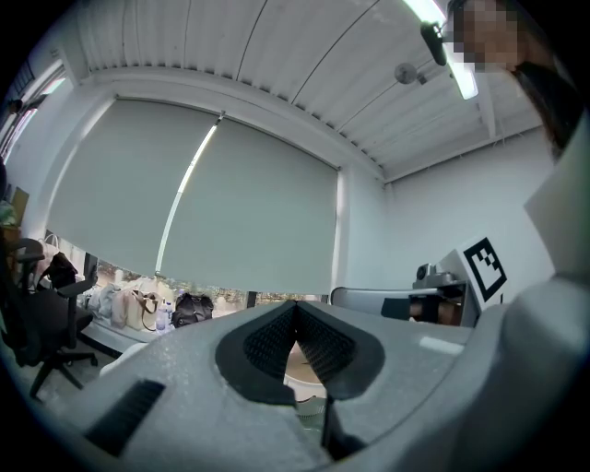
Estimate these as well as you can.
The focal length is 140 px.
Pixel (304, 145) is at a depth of 170.0cm.
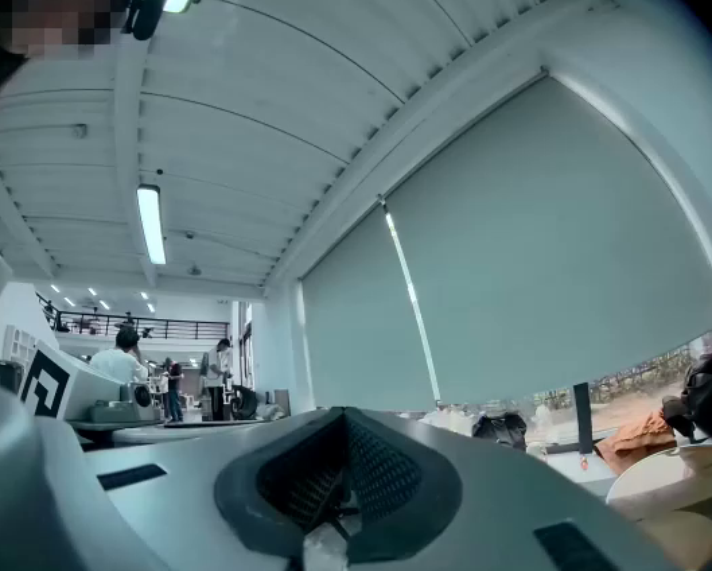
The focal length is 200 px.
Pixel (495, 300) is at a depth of 104.3cm.
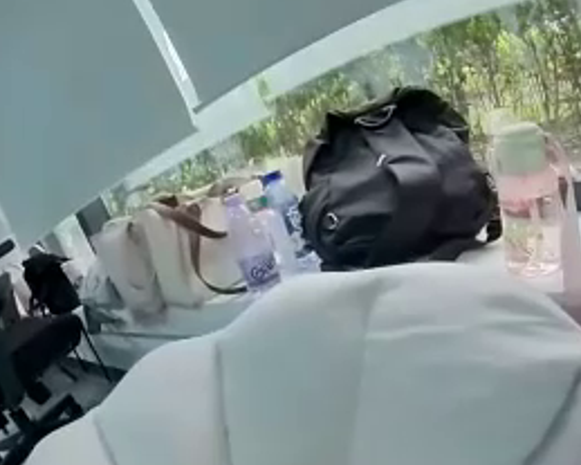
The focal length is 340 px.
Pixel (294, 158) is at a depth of 113.8cm.
